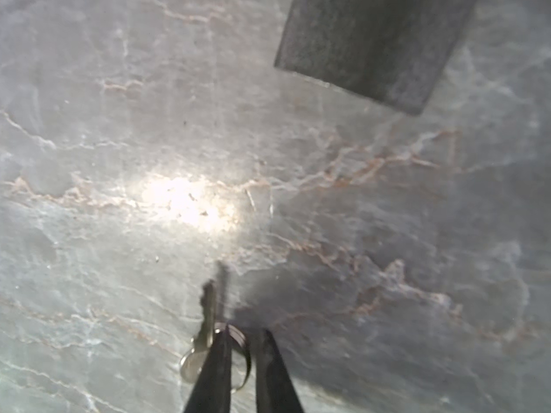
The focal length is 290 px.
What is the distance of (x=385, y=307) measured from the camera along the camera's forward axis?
0.089 m

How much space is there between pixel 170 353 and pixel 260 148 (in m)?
0.081

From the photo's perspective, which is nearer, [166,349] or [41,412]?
[166,349]

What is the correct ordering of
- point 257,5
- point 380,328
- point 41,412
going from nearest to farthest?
point 257,5
point 380,328
point 41,412

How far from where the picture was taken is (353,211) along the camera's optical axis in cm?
8.1

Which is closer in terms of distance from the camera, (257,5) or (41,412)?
(257,5)

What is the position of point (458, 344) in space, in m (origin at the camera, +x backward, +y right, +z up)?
(-0.089, 0.049, -0.034)

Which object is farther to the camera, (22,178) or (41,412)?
(41,412)

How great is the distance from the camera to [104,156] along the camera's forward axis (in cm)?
8.7

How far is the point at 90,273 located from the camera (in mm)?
104

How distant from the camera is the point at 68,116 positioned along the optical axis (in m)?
0.084

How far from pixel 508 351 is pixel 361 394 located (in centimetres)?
4.1

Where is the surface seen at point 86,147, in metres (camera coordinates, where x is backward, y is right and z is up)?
(-0.087, -0.061, 0.018)

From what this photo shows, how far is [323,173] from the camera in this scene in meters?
0.078

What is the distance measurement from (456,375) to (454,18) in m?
0.087

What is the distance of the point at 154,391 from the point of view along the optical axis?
0.118 m

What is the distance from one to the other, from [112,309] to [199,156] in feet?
0.228

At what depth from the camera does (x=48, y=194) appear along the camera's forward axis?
95 millimetres

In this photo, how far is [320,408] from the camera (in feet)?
0.347

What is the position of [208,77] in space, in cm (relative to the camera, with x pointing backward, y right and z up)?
(-7.4, -1.8, 3.2)

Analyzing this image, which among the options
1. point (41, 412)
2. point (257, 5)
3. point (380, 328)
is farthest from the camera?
point (41, 412)

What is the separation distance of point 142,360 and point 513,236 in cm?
12.5
